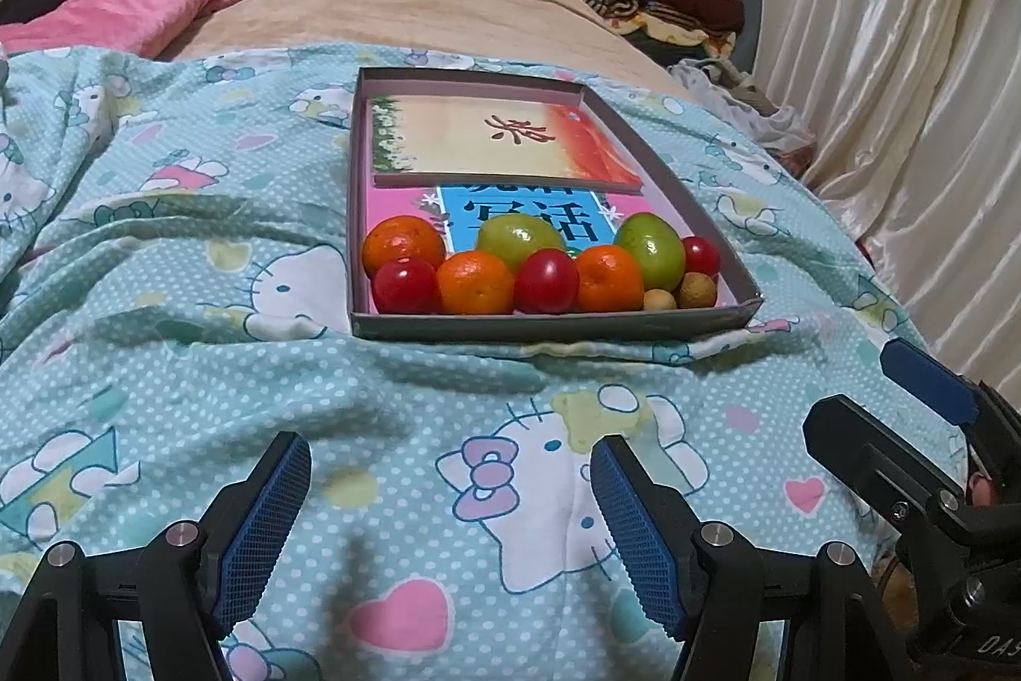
The real-world width of one of the fruits is close to 28 millimeters.
The distance from the camera to the fruits is 193 millimeters.
Of the pair the orange-and-cream book and the shallow grey box, the one farther out is the orange-and-cream book.
The 3D distance between the shallow grey box at (554,324) and the cartoon-print blanket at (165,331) comes to 177 millimeters.
